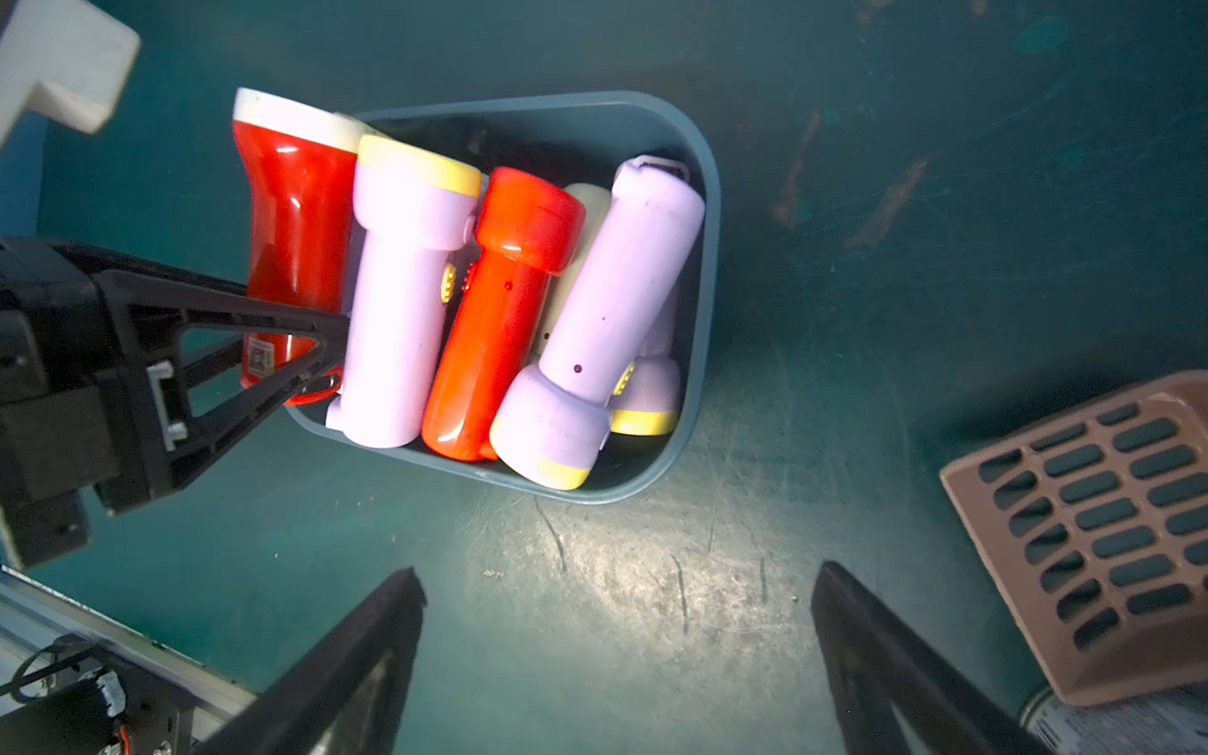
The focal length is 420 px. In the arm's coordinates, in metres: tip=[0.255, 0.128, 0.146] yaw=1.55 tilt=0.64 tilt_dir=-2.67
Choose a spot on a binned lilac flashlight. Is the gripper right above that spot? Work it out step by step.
Binned lilac flashlight: at (551, 423)
Spot straight below the gripper: (698, 492)
Gap right in the picture ≈ -0.046 m
Gap up in the picture ≈ 0.036 m
Picture right, in the arm's axes = (cos(yaw), sin(yaw)) = (cos(1.55), sin(1.55)) = (0.021, 1.000)
Picture up, in the arm's axes = (-sin(yaw), cos(yaw)) = (-1.000, 0.021)
Move = gap right × picture right + gap up × picture up = -0.046 × (0.021, 1.000) + 0.036 × (-1.000, 0.021) = (-0.037, -0.045) m
Goal = tip + move = (0.255, 0.128) + (-0.037, -0.045) = (0.218, 0.083) m
Distance to move = √((-0.037)² + (-0.045)²) = 0.058 m
Lined up (within 0.02 m)? 0.058 ≥ 0.02, so no
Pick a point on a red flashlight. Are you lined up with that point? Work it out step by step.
Red flashlight: at (530, 224)
Spot straight below the gripper: (698, 492)
Gap right in the picture ≈ -0.059 m
Gap up in the picture ≈ 0.115 m
Picture right, in the arm's axes = (cos(yaw), sin(yaw)) = (cos(1.55), sin(1.55)) = (0.021, 1.000)
Picture up, in the arm's axes = (-sin(yaw), cos(yaw)) = (-1.000, 0.021)
Move = gap right × picture right + gap up × picture up = -0.059 × (0.021, 1.000) + 0.115 × (-1.000, 0.021) = (-0.116, -0.057) m
Goal = tip + move = (0.255, 0.128) + (-0.116, -0.057) = (0.139, 0.071) m
Distance to move = √((-0.116)² + (-0.057)²) = 0.129 m
Lined up (within 0.02 m)? 0.129 ≥ 0.02, so no
